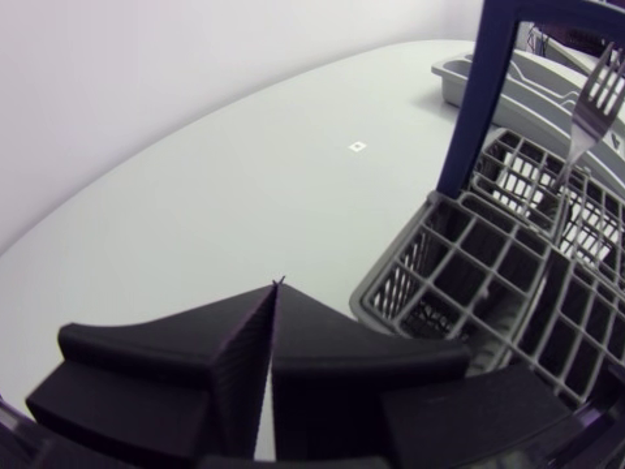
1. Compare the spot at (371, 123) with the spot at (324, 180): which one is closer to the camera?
spot at (324, 180)
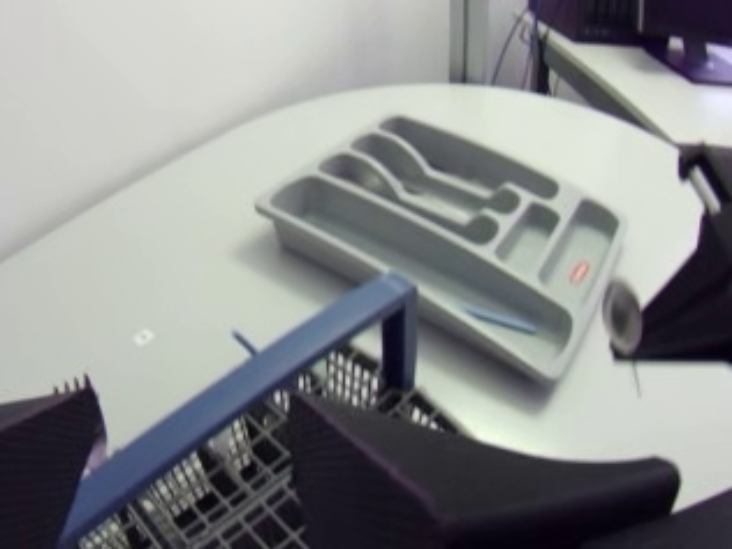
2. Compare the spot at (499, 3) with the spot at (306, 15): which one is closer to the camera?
spot at (306, 15)
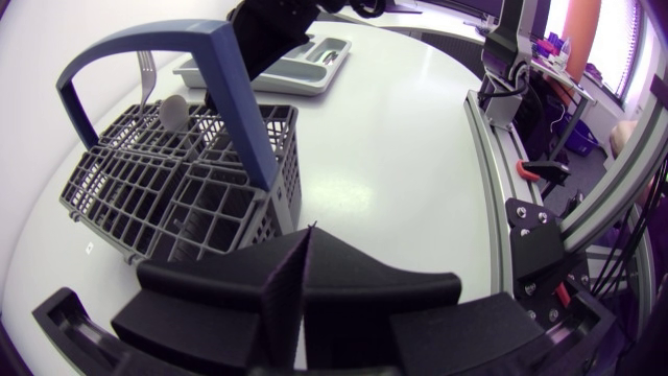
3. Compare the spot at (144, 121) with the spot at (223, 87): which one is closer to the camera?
spot at (223, 87)
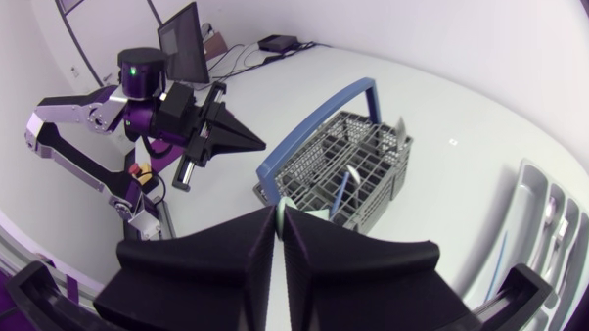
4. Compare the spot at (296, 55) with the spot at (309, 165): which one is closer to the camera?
spot at (309, 165)
